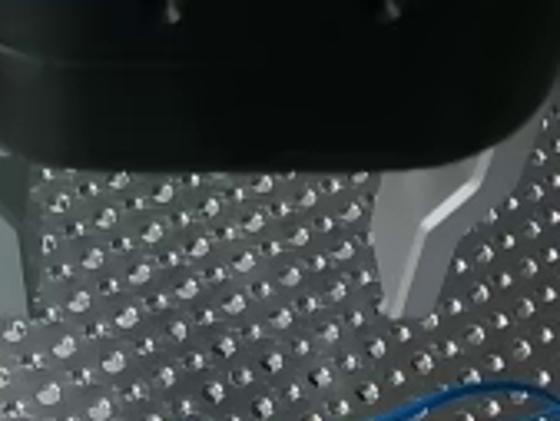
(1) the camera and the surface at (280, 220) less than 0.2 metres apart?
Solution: Nope
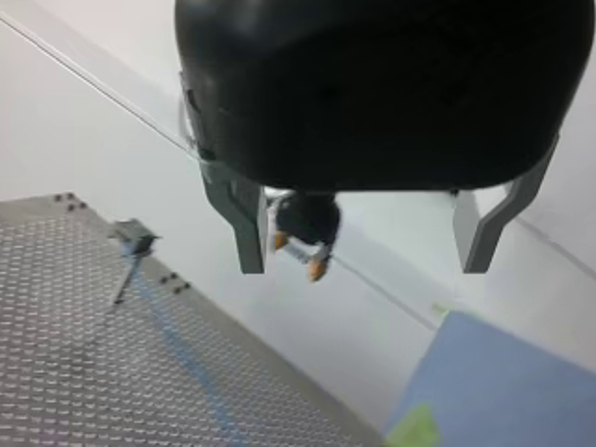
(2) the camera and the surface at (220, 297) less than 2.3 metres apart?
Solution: Yep
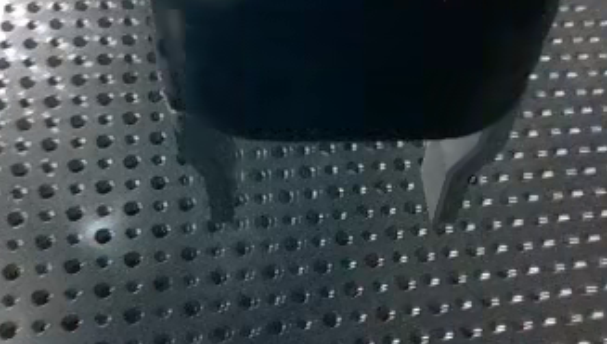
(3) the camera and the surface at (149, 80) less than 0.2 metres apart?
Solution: Nope
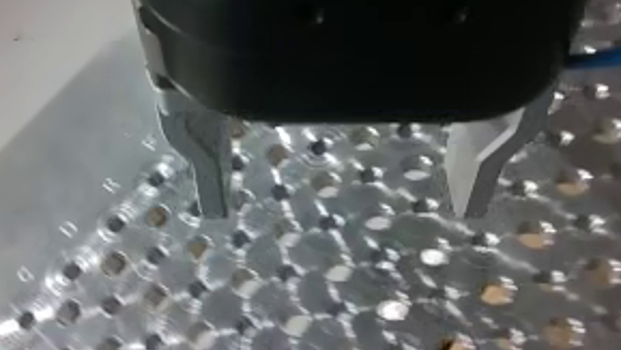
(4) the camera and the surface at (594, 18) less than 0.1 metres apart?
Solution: Nope
